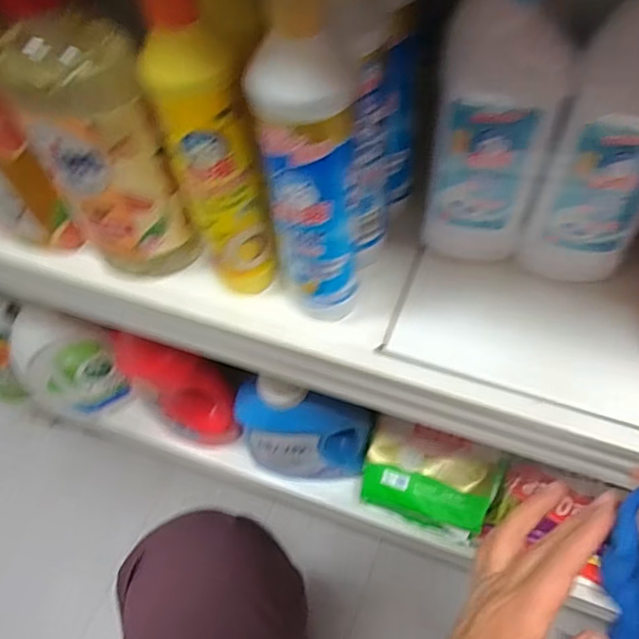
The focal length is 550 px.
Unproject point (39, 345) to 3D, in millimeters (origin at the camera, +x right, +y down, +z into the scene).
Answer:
(-369, 34, 744)

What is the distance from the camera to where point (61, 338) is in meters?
0.739

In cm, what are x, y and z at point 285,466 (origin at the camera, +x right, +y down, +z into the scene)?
(-4.8, 20.7, 77.3)

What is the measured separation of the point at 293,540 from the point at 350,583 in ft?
0.382

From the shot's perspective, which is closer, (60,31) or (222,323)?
(60,31)

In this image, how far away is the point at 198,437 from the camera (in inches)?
32.71

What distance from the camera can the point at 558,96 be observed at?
0.339m

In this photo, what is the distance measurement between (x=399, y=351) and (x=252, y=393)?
30.1 cm

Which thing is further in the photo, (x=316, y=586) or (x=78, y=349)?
(x=316, y=586)

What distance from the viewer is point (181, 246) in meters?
0.466

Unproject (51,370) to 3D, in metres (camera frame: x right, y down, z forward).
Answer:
(-0.363, 0.070, 0.761)

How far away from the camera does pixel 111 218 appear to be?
43.0 centimetres

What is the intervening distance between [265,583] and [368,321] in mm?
242

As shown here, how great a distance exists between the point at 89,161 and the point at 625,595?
0.424 meters

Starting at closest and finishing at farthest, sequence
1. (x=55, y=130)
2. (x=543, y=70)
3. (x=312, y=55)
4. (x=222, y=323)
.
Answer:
(x=312, y=55) < (x=543, y=70) < (x=55, y=130) < (x=222, y=323)

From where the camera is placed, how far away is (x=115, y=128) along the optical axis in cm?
36.5

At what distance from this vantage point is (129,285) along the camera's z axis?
19.88 inches

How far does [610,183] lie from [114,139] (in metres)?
0.331

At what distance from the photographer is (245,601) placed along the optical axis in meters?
0.454

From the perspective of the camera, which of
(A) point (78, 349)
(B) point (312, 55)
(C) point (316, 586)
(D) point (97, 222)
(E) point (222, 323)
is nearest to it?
(B) point (312, 55)

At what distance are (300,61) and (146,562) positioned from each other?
0.412m

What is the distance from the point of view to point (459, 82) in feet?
1.142

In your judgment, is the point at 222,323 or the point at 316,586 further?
the point at 316,586
